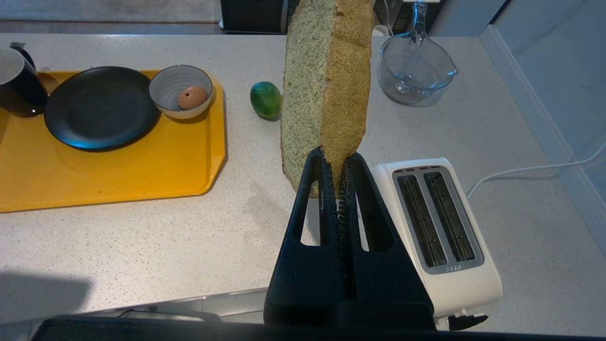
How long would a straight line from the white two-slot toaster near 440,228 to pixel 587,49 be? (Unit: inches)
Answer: Approximately 23.3 inches
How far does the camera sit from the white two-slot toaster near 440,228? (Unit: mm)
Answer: Approximately 424 millimetres
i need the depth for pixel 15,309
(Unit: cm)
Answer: Approximately 45.1 centimetres
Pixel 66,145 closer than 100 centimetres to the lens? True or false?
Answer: True
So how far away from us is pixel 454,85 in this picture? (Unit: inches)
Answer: Approximately 31.6 inches
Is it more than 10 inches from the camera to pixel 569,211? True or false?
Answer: True
